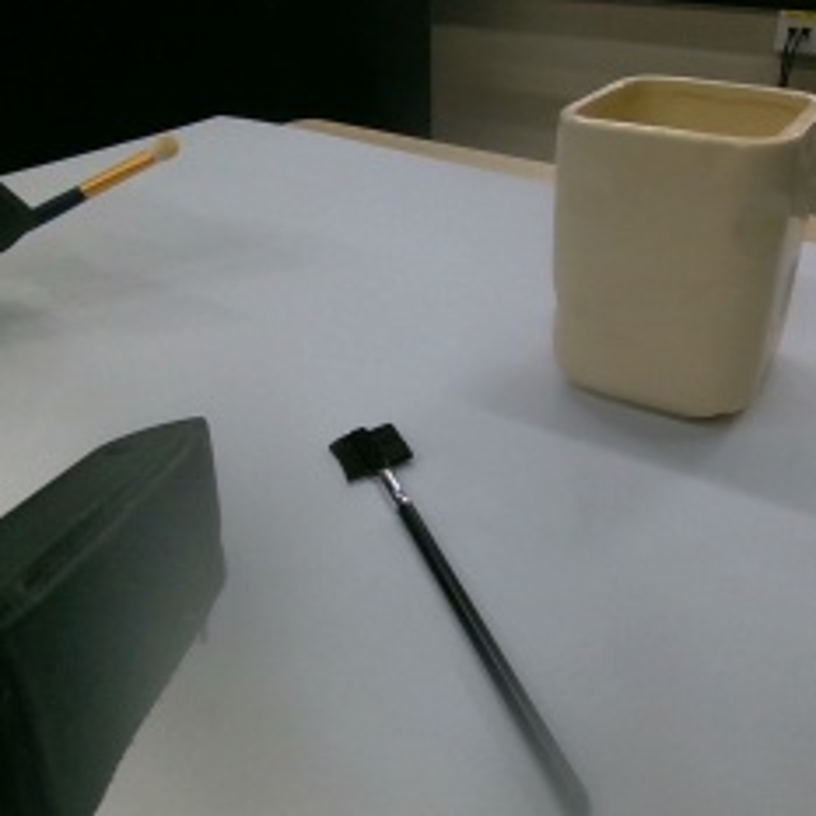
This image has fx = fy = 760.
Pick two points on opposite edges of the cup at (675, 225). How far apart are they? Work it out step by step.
Real size: about 13.2 cm
Edge pixels: (648, 407), (697, 81)
Size in the image = sqrt((697 - 648)^2 + (407 - 81)^2) = 330 px
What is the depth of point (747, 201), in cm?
24.0
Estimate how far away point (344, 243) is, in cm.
44.8
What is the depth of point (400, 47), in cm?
137.7
